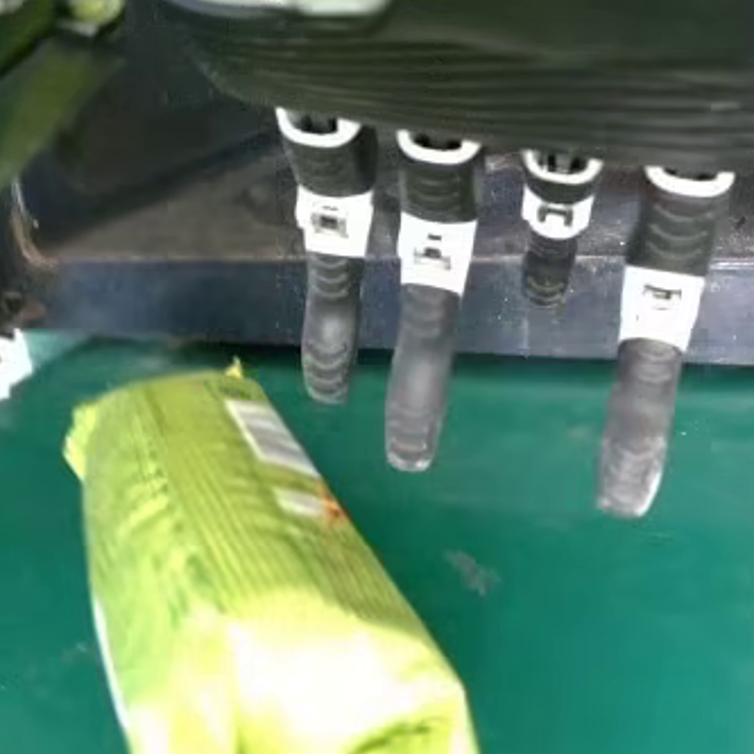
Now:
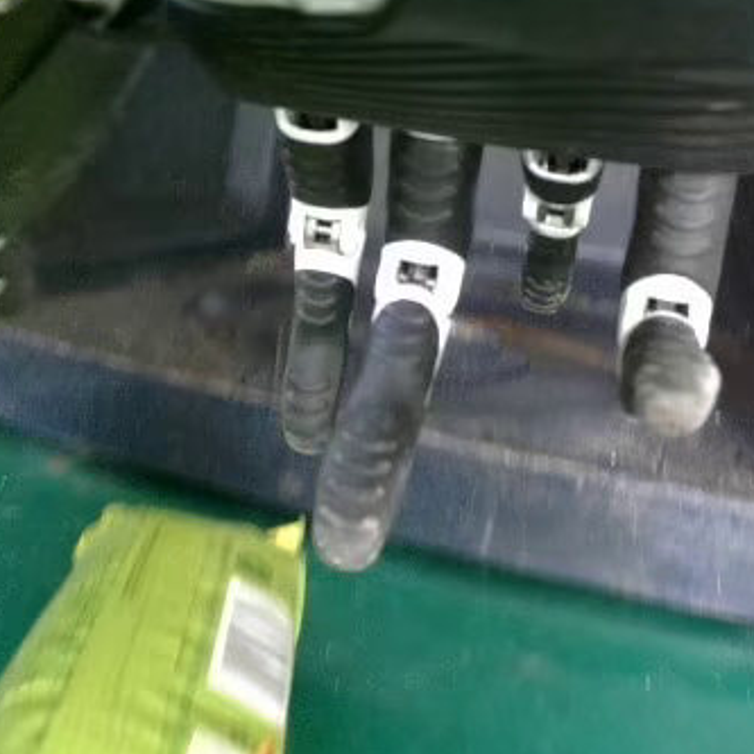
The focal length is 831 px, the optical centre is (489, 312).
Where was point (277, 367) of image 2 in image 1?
hidden
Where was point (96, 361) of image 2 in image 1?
[165, 262]
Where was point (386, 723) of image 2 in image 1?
[458, 498]
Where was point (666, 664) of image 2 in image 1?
[700, 415]
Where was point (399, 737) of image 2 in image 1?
[470, 506]
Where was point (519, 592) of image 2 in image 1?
[566, 378]
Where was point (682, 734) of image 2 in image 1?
[716, 469]
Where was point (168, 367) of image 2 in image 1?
[228, 252]
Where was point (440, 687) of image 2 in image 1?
[502, 463]
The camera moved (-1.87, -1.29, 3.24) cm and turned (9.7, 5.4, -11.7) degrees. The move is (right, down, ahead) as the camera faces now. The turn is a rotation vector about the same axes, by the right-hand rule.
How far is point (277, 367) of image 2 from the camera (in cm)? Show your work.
Match in image 1: hidden, so can't triangulate
Estimated depth: about 27.2 cm
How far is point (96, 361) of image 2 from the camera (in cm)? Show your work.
Match in image 1: (165, 262)
Lens distortion: too large to triangulate
Estimated depth: about 25.6 cm
